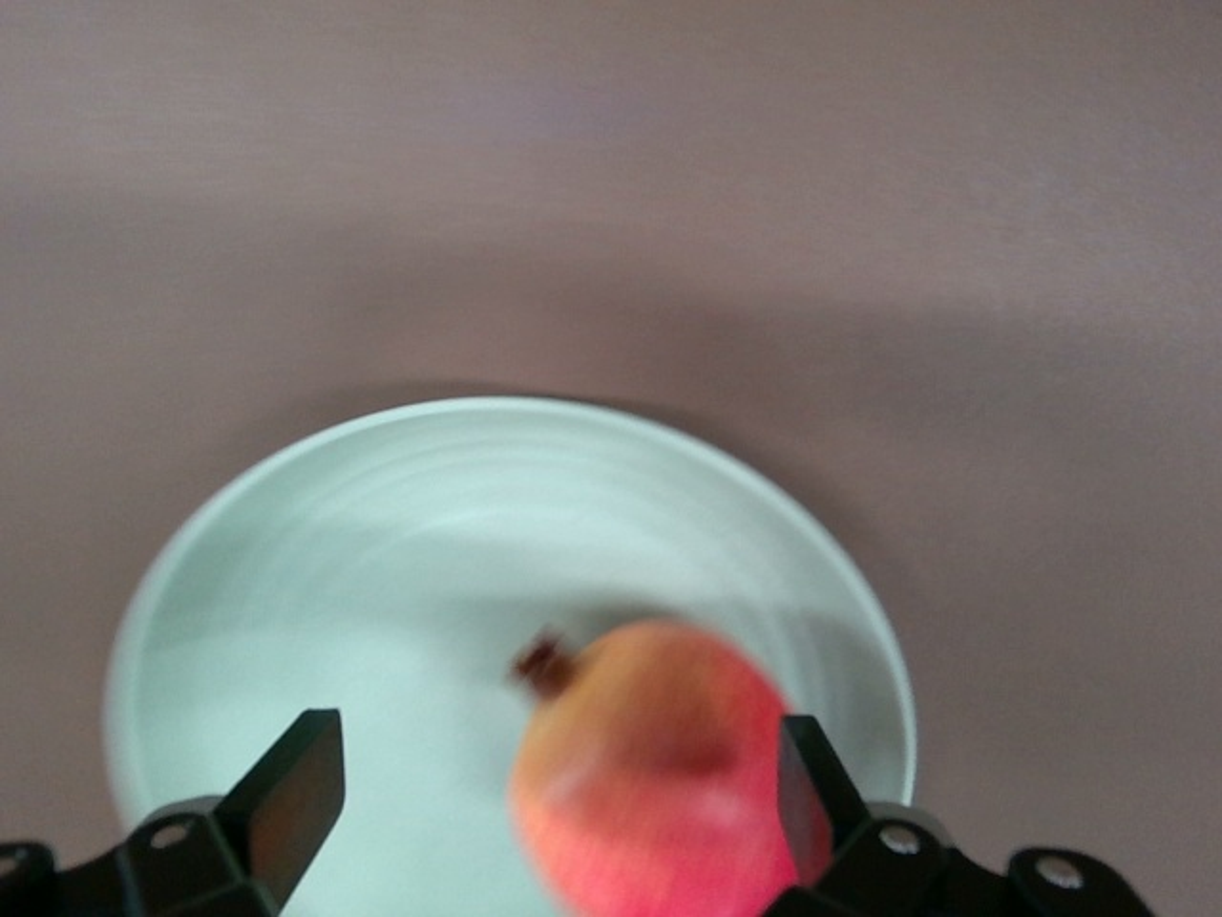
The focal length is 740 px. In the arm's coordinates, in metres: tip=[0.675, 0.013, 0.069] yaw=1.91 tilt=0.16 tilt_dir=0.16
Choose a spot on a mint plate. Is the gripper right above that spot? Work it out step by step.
Mint plate: pixel (344, 554)
Spot straight below the gripper: (573, 680)
Gap right in the picture: about -0.069 m
Gap up in the picture: about 0.019 m
Picture right, in the arm's axes = (cos(yaw), sin(yaw)) = (cos(1.91), sin(1.91)) = (-0.333, 0.943)
Picture up, in the arm's axes = (-sin(yaw), cos(yaw)) = (-0.943, -0.333)
Move = gap right * picture right + gap up * picture up = -0.069 * (-0.333, 0.943) + 0.019 * (-0.943, -0.333) = (0.005, -0.071) m
Target = tip + move = (0.675, 0.013) + (0.005, -0.071) = (0.680, -0.058) m
Length of the move = sqrt(0.005^2 + (-0.071)^2) = 0.071 m
Lined up (within 0.02 m)? 0.071 >= 0.02, so no
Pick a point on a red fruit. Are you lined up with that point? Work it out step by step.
Red fruit: pixel (659, 784)
Spot straight below the gripper: (573, 680)
Gap right in the picture: about 0.021 m
Gap up in the picture: about -0.014 m
Picture right, in the arm's axes = (cos(yaw), sin(yaw)) = (cos(1.91), sin(1.91)) = (-0.333, 0.943)
Picture up, in the arm's axes = (-sin(yaw), cos(yaw)) = (-0.943, -0.333)
Move = gap right * picture right + gap up * picture up = 0.021 * (-0.333, 0.943) + (-0.014) * (-0.943, -0.333) = (0.006, 0.024) m
Target = tip + move = (0.675, 0.013) + (0.006, 0.024) = (0.681, 0.037) m
Length of the move = sqrt(0.006^2 + 0.024^2) = 0.025 m
Lined up (within 0.02 m)? 0.025 >= 0.02, so no
